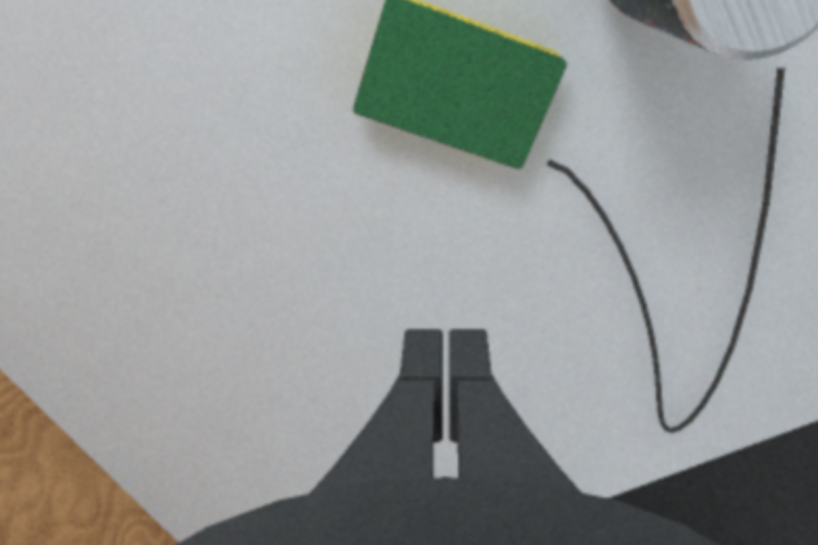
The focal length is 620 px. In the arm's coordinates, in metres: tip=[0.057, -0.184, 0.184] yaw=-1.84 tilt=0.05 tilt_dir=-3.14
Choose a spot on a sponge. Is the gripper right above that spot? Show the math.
Sponge: at (456, 80)
Going straight down, the gripper lands at: (440, 97)
Error right in the picture: about 0.009 m
Error up in the picture: about 0.009 m
Picture right, in the arm's axes = (cos(yaw), sin(yaw)) = (cos(-1.84), sin(-1.84)) = (-0.266, -0.964)
Picture up, in the arm's axes = (-sin(yaw), cos(yaw)) = (0.964, -0.266)
Move = error right * picture right + error up * picture up = 0.009 * (-0.266, -0.964) + 0.009 * (0.964, -0.266) = (0.006, -0.011) m
New position = tip + move = (0.057, -0.184) + (0.006, -0.011) = (0.063, -0.195) m
Length of the move = sqrt(0.006^2 + (-0.011)^2) = 0.013 m
Lined up (within 0.02 m)? 0.013 < 0.02, so yes
